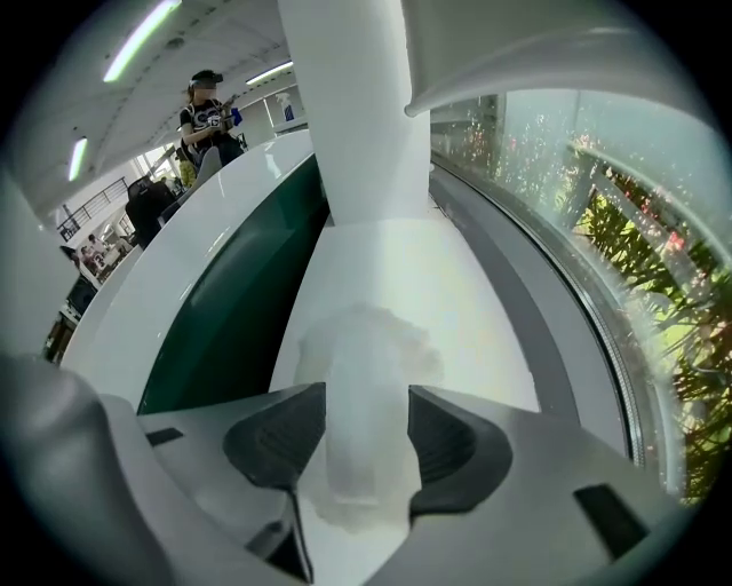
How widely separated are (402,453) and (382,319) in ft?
0.418

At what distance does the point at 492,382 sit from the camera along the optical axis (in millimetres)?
128

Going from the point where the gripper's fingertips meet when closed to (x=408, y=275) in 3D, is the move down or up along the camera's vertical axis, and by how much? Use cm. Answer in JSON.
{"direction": "up", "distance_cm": 8.2}

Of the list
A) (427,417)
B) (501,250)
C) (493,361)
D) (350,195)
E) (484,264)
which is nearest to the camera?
(427,417)

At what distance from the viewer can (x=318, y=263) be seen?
0.868ft

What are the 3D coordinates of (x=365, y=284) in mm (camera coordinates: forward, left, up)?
(224, 0, 17)

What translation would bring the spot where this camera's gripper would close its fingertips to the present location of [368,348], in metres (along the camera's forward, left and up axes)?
(0.063, -0.010, 0.001)

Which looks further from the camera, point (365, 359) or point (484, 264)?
point (484, 264)

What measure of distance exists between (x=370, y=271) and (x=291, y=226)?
0.631 feet

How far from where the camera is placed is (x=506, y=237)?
179mm

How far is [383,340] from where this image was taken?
0.173 metres

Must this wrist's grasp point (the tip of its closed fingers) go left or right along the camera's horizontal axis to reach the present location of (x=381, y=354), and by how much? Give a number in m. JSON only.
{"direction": "right", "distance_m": 0.023}

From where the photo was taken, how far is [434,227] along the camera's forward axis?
11.22 inches

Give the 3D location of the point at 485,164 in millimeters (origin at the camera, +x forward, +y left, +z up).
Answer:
(290, -273, 303)

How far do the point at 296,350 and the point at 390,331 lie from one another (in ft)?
0.342

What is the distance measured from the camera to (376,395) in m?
0.141

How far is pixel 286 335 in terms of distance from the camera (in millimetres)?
192

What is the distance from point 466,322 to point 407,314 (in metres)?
0.064

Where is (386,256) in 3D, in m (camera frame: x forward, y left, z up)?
(0.252, -0.030, 0.060)

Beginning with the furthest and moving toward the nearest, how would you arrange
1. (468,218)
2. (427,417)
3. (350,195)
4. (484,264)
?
(350,195) > (468,218) > (484,264) > (427,417)

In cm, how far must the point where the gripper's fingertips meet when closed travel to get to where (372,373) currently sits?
5.2

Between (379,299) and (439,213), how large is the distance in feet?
0.797

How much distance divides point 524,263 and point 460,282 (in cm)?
7.8

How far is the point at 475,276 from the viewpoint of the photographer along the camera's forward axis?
0.202 metres

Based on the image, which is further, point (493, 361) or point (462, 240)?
point (462, 240)

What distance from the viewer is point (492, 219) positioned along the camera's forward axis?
0.209m

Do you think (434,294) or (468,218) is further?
(468,218)
